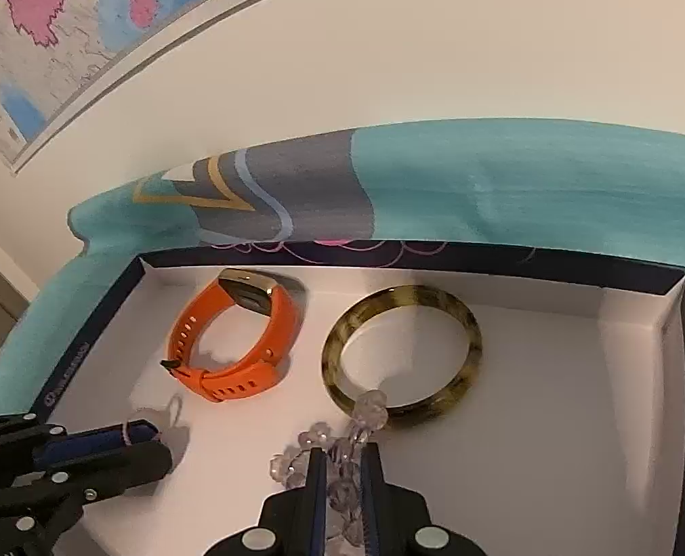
Operator: Guess how far pixel x=469, y=310 is from the lens.
Robot: about 15.1 centimetres
Operator: Which would the camera see as farther away: pixel x=275, y=399 or pixel x=136, y=88?
Robot: pixel x=136, y=88
Operator: I wonder if pixel x=11, y=472 is further away from the camera than pixel x=410, y=177.
Robot: no
